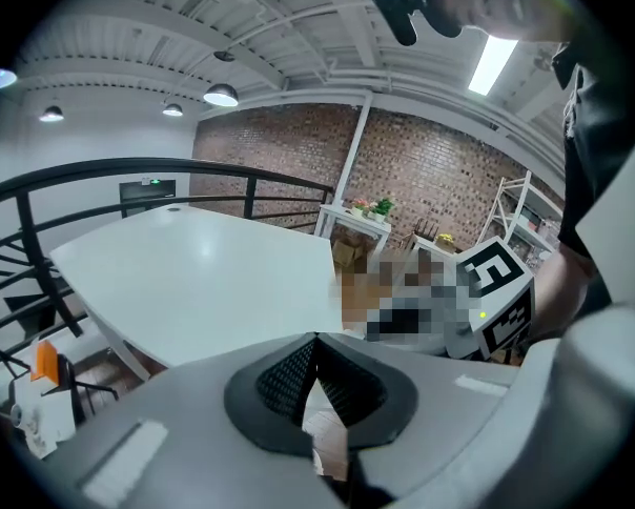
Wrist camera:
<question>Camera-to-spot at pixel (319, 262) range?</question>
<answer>About 0.49 meters</answer>
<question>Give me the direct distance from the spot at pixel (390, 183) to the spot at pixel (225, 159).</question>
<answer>About 3.84 meters</answer>
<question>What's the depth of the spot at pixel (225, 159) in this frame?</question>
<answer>About 3.33 meters</answer>
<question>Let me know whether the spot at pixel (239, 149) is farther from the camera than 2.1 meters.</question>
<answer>Yep</answer>
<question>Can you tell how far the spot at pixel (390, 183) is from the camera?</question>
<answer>About 2.06 meters</answer>
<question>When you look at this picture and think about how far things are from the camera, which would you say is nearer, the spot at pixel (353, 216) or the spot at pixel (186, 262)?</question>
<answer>The spot at pixel (186, 262)</answer>
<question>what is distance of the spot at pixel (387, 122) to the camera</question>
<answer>About 1.80 meters</answer>
